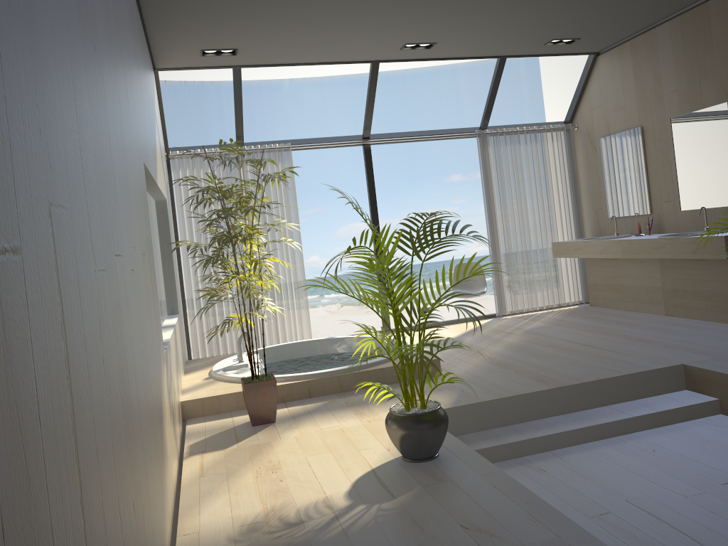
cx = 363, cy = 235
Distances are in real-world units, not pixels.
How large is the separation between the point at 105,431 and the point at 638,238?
5.40 metres

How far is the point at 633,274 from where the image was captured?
6.38 metres

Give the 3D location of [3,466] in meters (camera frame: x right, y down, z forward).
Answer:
(-0.38, 0.25, 0.67)

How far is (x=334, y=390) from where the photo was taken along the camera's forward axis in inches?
172

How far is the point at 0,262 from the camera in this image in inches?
29.0

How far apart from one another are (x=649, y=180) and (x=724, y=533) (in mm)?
4322

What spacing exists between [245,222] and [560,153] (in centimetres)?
366

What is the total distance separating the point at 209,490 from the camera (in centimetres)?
284

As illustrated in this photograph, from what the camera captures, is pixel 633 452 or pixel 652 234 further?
pixel 652 234

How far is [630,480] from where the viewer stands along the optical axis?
3.07 metres

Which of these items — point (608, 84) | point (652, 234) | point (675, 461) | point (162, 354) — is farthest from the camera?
point (608, 84)

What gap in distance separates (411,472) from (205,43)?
3.77 metres

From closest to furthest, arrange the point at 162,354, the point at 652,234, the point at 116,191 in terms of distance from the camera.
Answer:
the point at 116,191
the point at 162,354
the point at 652,234

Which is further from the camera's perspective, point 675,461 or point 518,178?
point 518,178

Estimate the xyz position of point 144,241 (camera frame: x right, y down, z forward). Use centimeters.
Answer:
(-95, 3, 272)

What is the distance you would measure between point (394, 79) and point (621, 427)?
1464 centimetres

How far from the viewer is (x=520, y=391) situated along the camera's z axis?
3.91 meters

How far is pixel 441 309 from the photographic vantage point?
17.3 meters

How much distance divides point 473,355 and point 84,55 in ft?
13.6

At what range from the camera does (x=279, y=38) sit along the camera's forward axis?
5.16 meters

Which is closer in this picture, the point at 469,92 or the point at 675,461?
the point at 675,461

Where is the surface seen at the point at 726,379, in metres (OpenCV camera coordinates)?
(2.19, 0.88, 3.81)

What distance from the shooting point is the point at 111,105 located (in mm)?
2046
